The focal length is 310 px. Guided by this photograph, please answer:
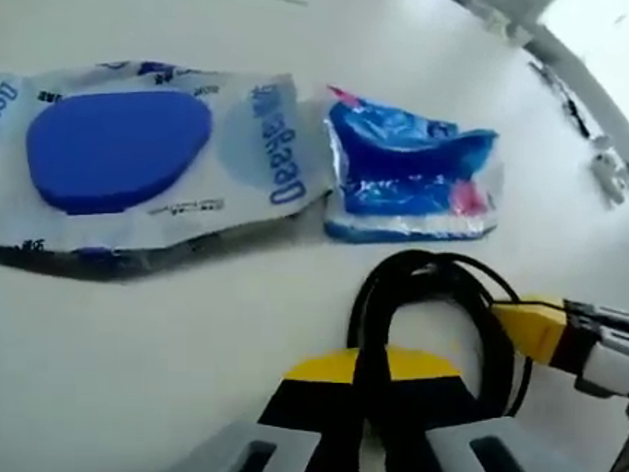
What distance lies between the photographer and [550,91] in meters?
0.651

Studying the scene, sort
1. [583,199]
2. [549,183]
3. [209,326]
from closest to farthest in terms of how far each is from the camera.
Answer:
[209,326], [549,183], [583,199]

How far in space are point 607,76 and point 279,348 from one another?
2480 mm

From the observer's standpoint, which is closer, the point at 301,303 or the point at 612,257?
the point at 301,303

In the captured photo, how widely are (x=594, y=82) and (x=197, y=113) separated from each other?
8.027 feet

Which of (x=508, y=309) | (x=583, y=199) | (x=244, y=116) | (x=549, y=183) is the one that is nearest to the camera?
(x=508, y=309)

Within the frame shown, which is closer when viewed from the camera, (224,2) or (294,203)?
(294,203)

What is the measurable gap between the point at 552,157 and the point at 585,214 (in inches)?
3.96

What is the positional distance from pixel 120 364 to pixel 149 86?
0.146 meters

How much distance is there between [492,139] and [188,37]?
24.1 centimetres

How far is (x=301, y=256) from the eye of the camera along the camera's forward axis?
0.144 metres

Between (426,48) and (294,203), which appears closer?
(294,203)

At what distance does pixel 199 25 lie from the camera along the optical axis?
7.95 inches

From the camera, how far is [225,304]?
0.122 m

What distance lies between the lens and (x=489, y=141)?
7.13 inches

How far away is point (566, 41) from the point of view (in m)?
1.369

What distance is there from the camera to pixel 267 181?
140 mm

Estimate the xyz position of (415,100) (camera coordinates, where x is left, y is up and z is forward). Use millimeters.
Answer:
(-89, 124, 252)

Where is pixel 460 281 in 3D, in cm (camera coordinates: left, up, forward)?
(-8.1, -2.6, 15.8)

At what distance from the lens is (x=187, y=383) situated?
102mm

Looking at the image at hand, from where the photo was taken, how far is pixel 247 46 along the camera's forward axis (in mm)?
207

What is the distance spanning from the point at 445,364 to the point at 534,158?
34.8 centimetres

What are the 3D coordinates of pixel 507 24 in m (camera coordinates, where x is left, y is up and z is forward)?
(-0.643, 0.740, 0.731)
